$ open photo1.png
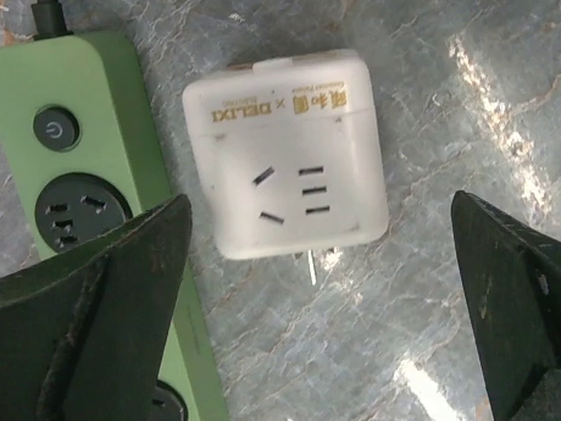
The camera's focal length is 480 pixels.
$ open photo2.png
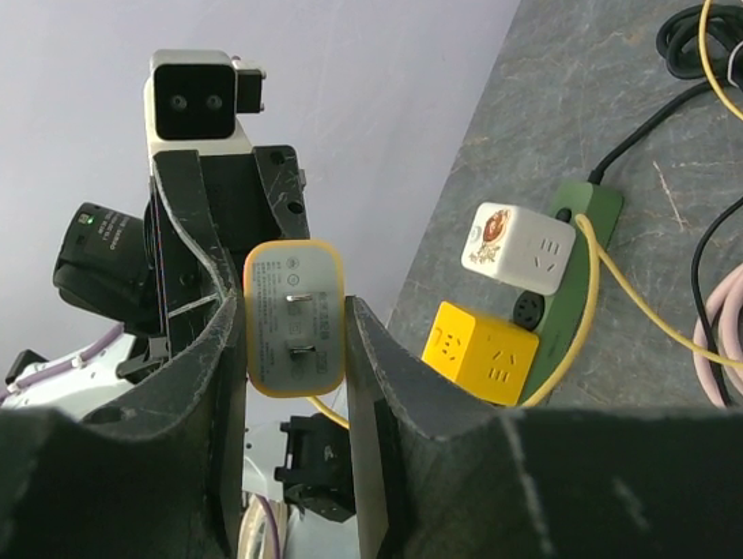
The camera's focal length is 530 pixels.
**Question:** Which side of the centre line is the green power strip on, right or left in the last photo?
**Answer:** right

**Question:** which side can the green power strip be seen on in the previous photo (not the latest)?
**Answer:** left

